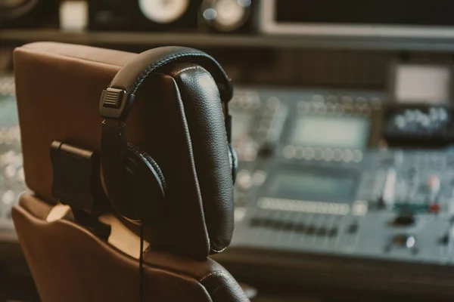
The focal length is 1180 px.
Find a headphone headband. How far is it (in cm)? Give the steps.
Location: (147, 66)
Edge pixels: (102, 93), (216, 61)
Span in pixels = √((216 − 102)² + (93 − 61)²) = 118 px
True span ≈ 13.0 cm
Depth = focal length × true span ÷ span in pixels = 1180 × 13.0 ÷ 118 = 130.0 cm
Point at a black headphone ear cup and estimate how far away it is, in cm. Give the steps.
Location: (143, 188)
Edge pixels: (135, 145), (147, 224)
Span in pixels = √((147 − 135)² + (224 − 145)²) = 80 px
True span ≈ 9.0 cm
Depth = focal length × true span ÷ span in pixels = 1180 × 9.0 ÷ 80 = 132.8 cm
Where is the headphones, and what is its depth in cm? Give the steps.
Location: (128, 158)
Edge pixels: (119, 212), (175, 46)
Span in pixels = √((175 − 119)² + (212 − 46)²) = 175 px
True span ≈ 19.5 cm
Depth = focal length × true span ÷ span in pixels = 1180 × 19.5 ÷ 175 = 131.5 cm
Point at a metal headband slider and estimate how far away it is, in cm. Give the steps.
Location: (115, 103)
Edge pixels: (99, 112), (133, 94)
Span in pixels = √((133 − 99)² + (112 − 94)²) = 38 px
True span ≈ 4.2 cm
Depth = focal length × true span ÷ span in pixels = 1180 × 4.2 ÷ 38 = 130.4 cm
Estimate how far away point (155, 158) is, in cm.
131.8
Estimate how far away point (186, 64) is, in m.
1.327
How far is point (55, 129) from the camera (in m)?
1.470
